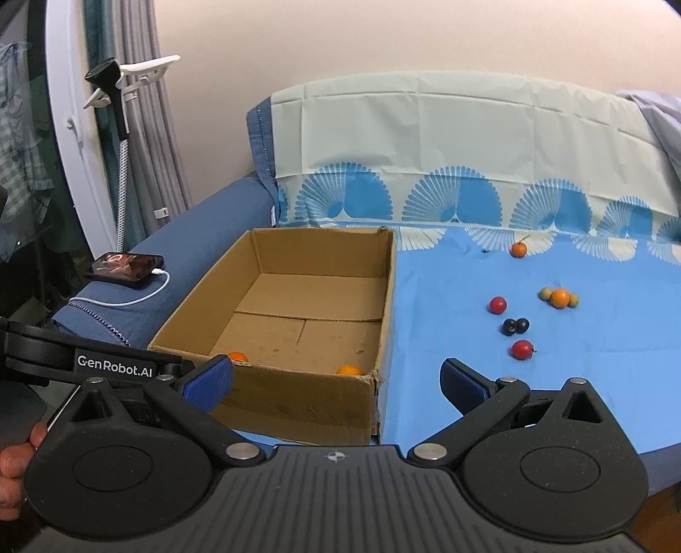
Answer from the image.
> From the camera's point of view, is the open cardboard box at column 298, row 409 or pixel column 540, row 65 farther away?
Pixel column 540, row 65
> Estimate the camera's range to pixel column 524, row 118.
64.9 cm
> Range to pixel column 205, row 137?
101.7 cm
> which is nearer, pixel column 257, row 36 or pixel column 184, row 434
Pixel column 184, row 434
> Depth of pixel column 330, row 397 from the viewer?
30.6 cm
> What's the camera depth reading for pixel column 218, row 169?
108.0 cm
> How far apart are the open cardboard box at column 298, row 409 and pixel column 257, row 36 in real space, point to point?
107.2 cm
